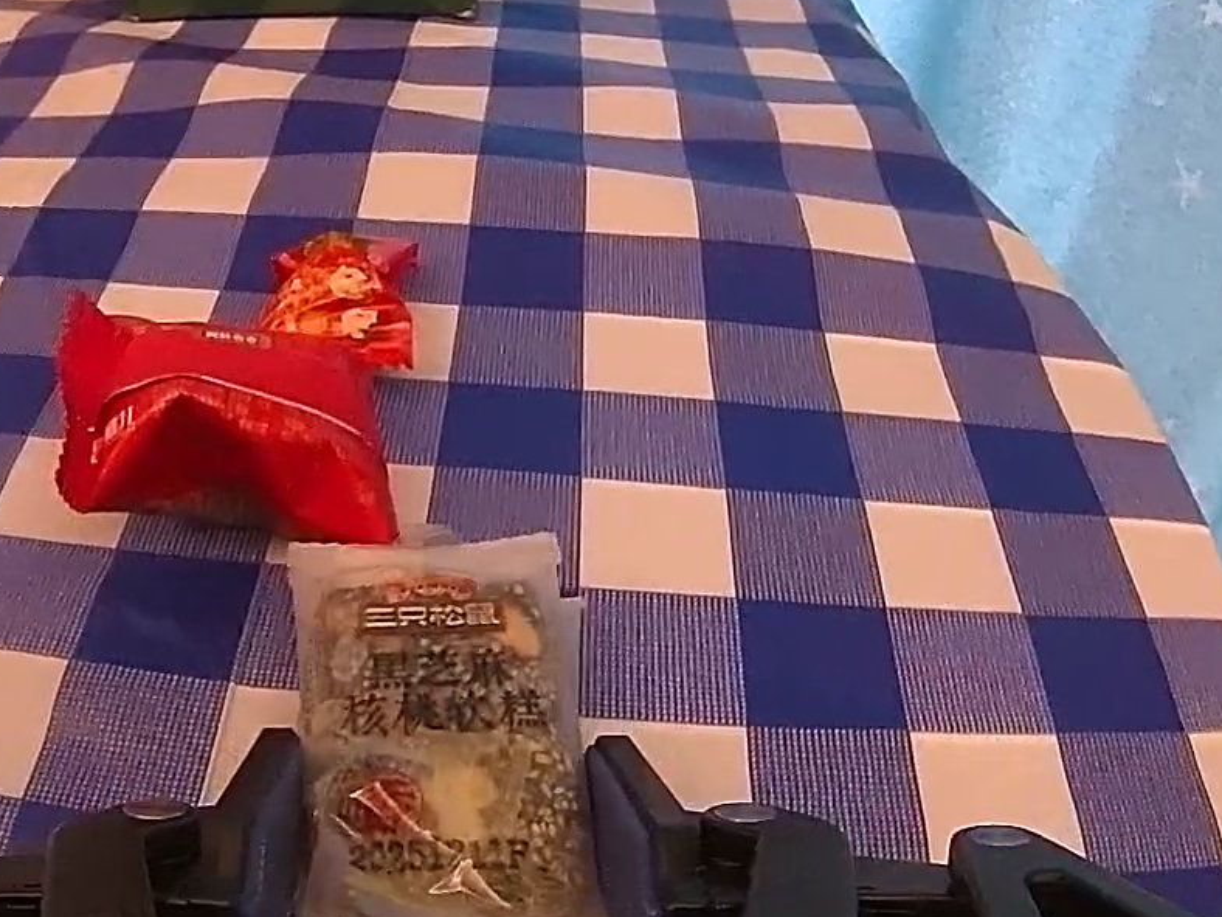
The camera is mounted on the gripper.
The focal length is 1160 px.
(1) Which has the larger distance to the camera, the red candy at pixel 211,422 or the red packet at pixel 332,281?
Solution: The red packet
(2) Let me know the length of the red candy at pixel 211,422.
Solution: 5.5cm
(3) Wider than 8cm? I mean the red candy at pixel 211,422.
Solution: No
